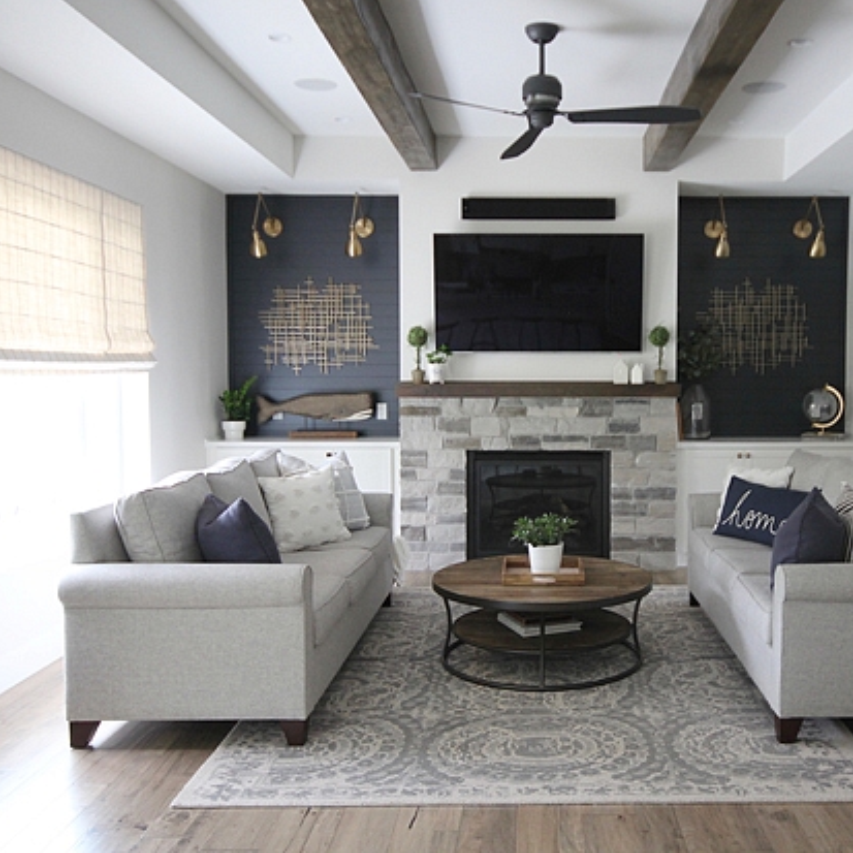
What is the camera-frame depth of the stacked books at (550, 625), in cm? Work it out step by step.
Edge pixels: (497, 620), (581, 626)
Real span across the view ≈ 37.8 cm
Span in the image = √((581 - 497)² + (626 - 620)²) = 84 px
Focal length ≈ 850 px
Distance = focal length · real span / span in the image = 850 · 37.8 / 84 = 382.5 cm
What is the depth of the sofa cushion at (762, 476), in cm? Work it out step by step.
Edge pixels: (724, 477), (793, 476)
Real span across the view ≈ 36.9 cm
Span in the image = √((793 - 724)² + (477 - 476)²) = 69 px
Distance = focal length · real span / span in the image = 850 · 36.9 / 69 = 454.6 cm
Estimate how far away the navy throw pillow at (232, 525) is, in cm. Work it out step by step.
Edge pixels: (195, 536), (273, 537)
Real span across the view ≈ 29.9 cm
Span in the image = √((273 - 195)² + (537 - 536)²) = 78 px
Distance = focal length · real span / span in the image = 850 · 29.9 / 78 = 325.8 cm
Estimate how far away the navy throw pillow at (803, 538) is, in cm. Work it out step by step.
Edge pixels: (816, 488), (773, 587)
Real span across the view ≈ 40.7 cm
Span in the image = √((816 - 773)² + (587 - 488)²) = 108 px
Distance = focal length · real span / span in the image = 850 · 40.7 / 108 = 320.3 cm
